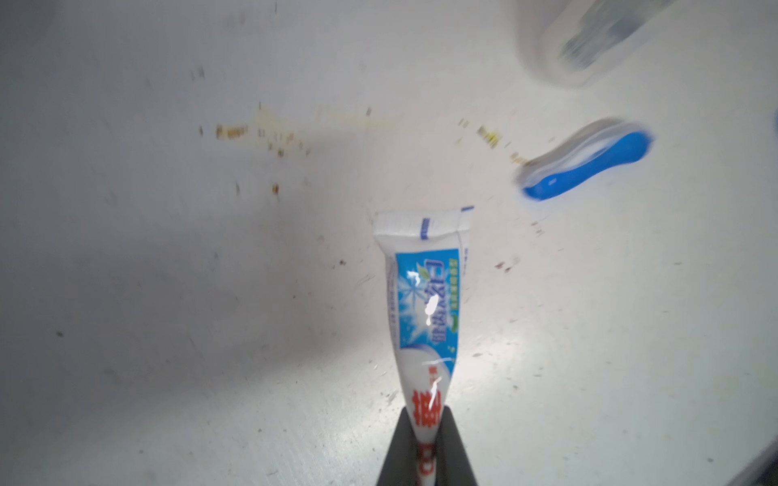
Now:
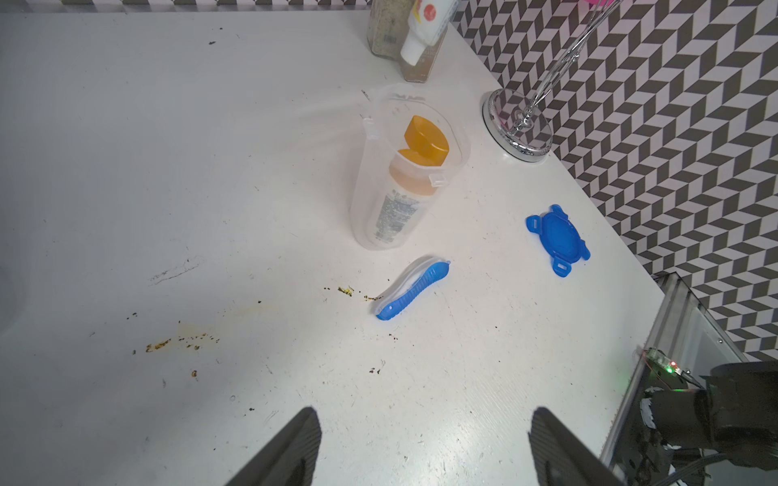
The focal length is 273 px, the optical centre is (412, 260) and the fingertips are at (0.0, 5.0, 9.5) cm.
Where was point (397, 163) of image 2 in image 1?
out of view
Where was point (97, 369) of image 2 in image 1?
[155, 139]
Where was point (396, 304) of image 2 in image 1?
[560, 180]
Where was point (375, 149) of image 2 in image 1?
out of view
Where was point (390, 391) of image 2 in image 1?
[517, 300]
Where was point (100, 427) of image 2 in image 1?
[161, 220]
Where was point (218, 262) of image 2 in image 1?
[319, 27]
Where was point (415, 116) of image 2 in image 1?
out of view
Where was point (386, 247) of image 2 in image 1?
[563, 82]
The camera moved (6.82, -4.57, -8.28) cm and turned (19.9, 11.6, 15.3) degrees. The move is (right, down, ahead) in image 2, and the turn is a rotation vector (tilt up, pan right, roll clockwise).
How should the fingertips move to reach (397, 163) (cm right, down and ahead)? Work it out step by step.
In image 1: out of view, so can't triangulate
Estimated depth ≈ 20.5 cm
Right of the camera ≈ -1.1 cm
Down from the camera ≈ -6.8 cm
Offset = (right, down, depth) − fingertips = (-1.1, -6.8, 20.5) − (0.0, 5.0, 9.5) = (-1.1, -11.8, 11.0) cm
Between the fingers? no
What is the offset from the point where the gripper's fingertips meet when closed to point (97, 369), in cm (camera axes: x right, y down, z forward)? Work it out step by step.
In image 1: (155, 139)
Lens distortion: small
With the camera's turn undone = (155, 139) rotated by (-19.9, -11.6, -15.3) degrees = (28, 315)
Shift in x = 28 − 97 = -69 px
Pixels from centre = 28 − 412 = -384 px
Depth = (focal length × move right − pixels from centre × move ahead) ÷ shift = (273 × 6.82 − (-384) × (-8.28)) ÷ (-69) = (1861.86 − 3179.52) ÷ (-69) = -1317.66 ÷ (-69) = 19.1 cm
Right of the camera ≈ -22.2 cm
Down from the camera ≈ 7.1 cm
Offset = (right, down, depth) − fingertips = (-22.2, 7.1, 19.1) − (0.0, 5.0, 9.5) = (-22.2, 2.1, 9.6) cm
Between the fingers? no
